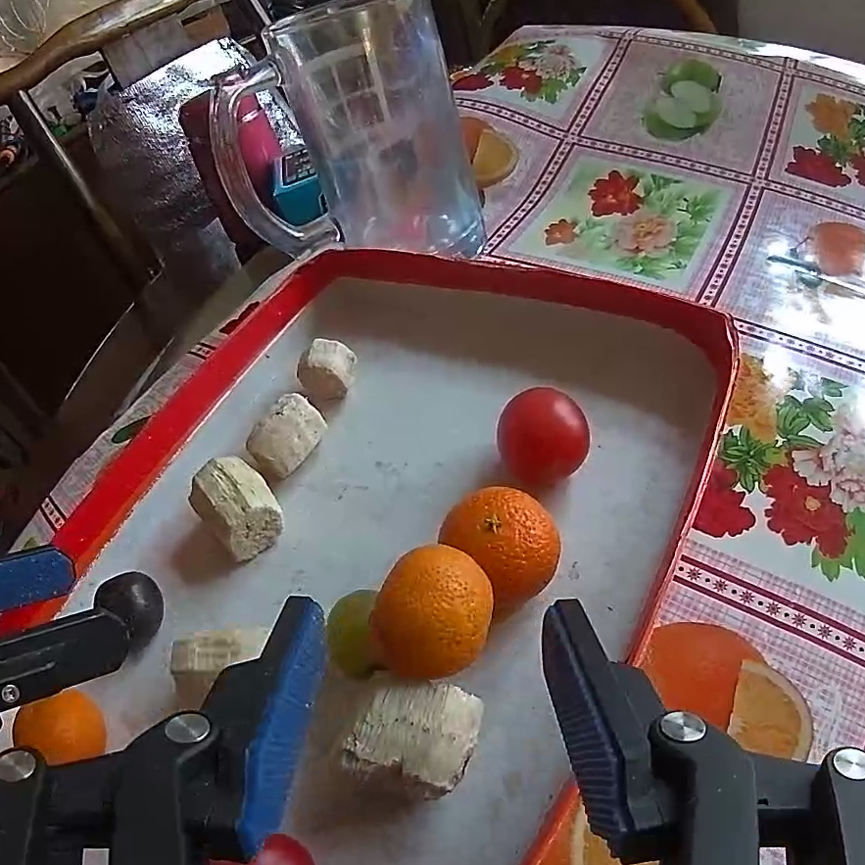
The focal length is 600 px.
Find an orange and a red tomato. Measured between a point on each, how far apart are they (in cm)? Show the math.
Orange: at (432, 607), depth ≈ 14.3 cm
Red tomato: at (541, 435), depth ≈ 19.2 cm
Difference across the image ≈ 5.6 cm
Depth difference = 19.2 - 14.3 = 4.9 cm
Total distance = √(difference across the image² + depth difference²) = √(5.6² + 4.9²) = 7.4 cm
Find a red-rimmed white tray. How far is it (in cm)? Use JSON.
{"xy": [449, 338], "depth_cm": 26.5}
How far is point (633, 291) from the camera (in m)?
0.22
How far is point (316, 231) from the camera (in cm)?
29.5
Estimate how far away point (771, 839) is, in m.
0.06
